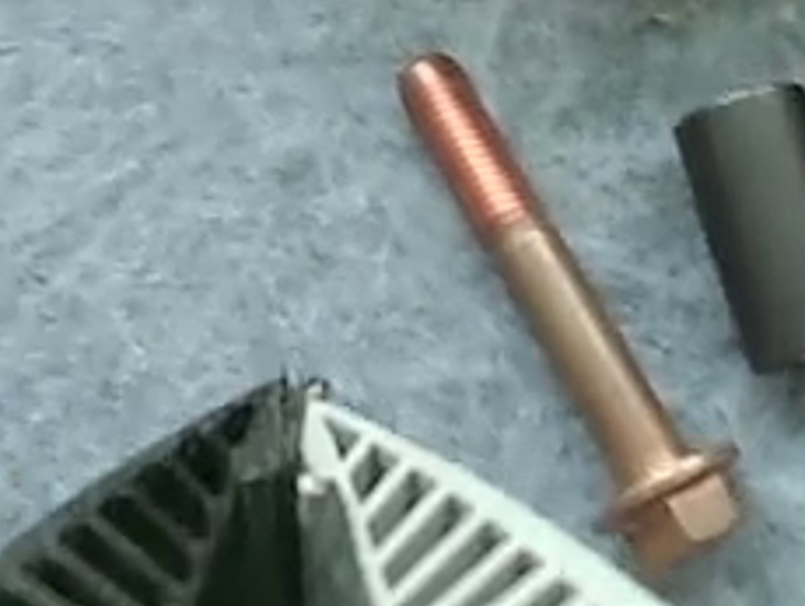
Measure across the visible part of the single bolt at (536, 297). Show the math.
True size: about 7.1 cm
Edges: (404, 106), (708, 543)
Size in the image = sqrt((708 - 404)^2 + (543 - 106)^2) = 532 px
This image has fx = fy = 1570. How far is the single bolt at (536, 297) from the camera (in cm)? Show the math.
Depth = focal length * true size / size in the image = 1570 * 7.1 / 532 = 21.0 cm
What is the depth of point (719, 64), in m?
0.213
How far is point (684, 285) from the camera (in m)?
0.209
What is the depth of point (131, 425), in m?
0.222
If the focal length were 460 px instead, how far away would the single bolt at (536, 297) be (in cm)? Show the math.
Depth = focal length * true size / size in the image = 460 * 7.1 / 532 = 6.1 cm
